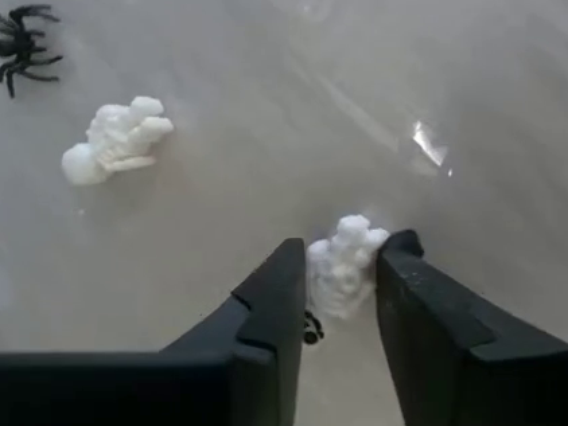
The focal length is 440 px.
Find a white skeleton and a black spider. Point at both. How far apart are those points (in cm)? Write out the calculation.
White skeleton: pixel (125, 129), depth ≈ 11.1 cm
Black spider: pixel (18, 46), depth ≈ 12.9 cm
Offset across the image ≈ 4.9 cm
Depth offset = 12.9 - 11.1 = 1.8 cm
Total distance = sqrt(offset across the image^2 + depth offset^2) = sqrt(4.9^2 + 1.8^2) = 5.2 cm
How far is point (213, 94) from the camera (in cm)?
10.6
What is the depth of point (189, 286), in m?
0.118
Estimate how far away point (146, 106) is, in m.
0.110
